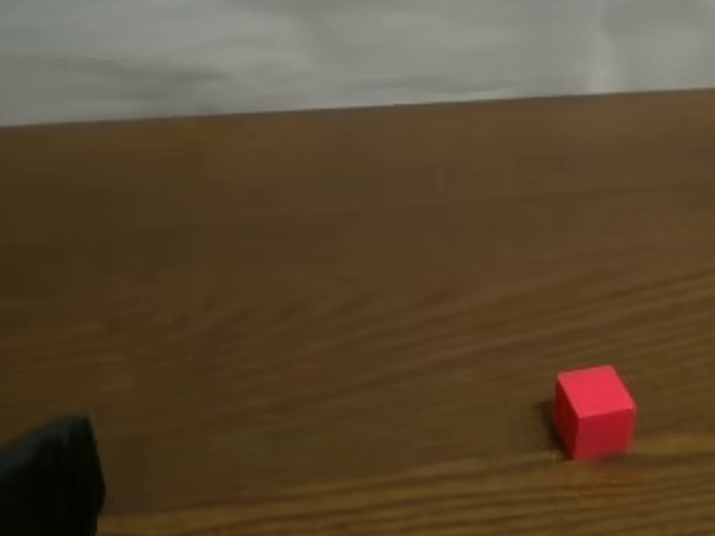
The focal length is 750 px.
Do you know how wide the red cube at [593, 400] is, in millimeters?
34 millimeters
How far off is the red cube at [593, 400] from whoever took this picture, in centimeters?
31.3 centimeters
